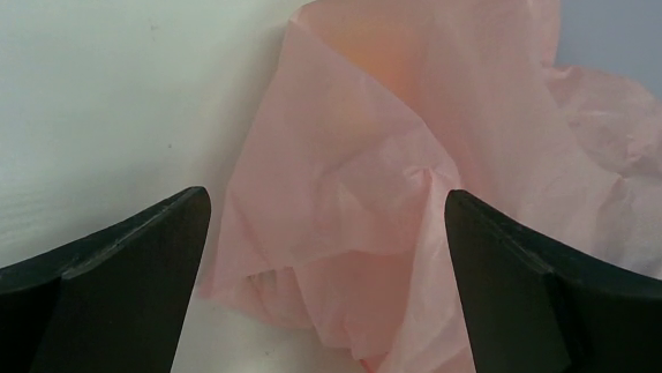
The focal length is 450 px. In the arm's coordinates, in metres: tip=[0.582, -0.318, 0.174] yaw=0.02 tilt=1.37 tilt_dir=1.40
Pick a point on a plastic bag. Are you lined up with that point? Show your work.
Plastic bag: pixel (446, 97)
Going straight down, the gripper lands at: (172, 250)
Error right in the picture ~ 0.087 m
Error up in the picture ~ 0.074 m
Picture right, in the arm's axes = (cos(yaw), sin(yaw)) = (cos(0.02), sin(0.02)) = (1.000, 0.020)
Picture up, in the arm's axes = (-sin(yaw), cos(yaw)) = (-0.020, 1.000)
Move = error right * picture right + error up * picture up = 0.087 * (1.000, 0.020) + 0.074 * (-0.020, 1.000) = (0.086, 0.076) m
Target = tip + move = (0.582, -0.318) + (0.086, 0.076) = (0.668, -0.242) m
Length of the move = sqrt(0.086**2 + 0.076**2) = 0.115 m
Lined up (within 0.02 m)? 0.115 >= 0.02, so no
